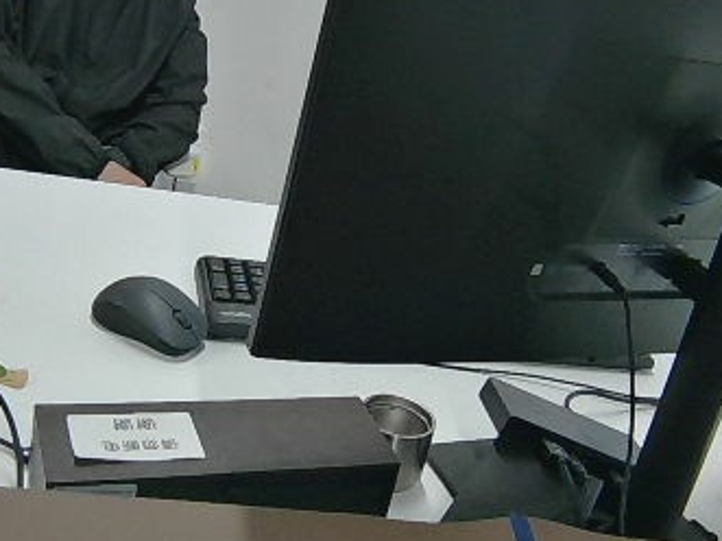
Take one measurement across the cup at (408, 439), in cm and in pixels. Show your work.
Real size: about 6.1 cm
Opposite edges: (393, 395), (420, 471)
Size in pixels = sqrt((420 - 393)^2 + (471 - 395)^2) = 81 px
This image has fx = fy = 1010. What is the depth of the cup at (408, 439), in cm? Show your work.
Distance from the camera = focal length * real size / size in pixels = 1010 * 6.1 / 81 = 76.1 cm
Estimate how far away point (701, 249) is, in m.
0.682
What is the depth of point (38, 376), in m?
0.789
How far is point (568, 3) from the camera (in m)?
0.545
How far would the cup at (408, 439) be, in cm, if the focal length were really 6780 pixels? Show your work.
Distance from the camera = focal length * real size / size in pixels = 6780 * 6.1 / 81 = 510.6 cm
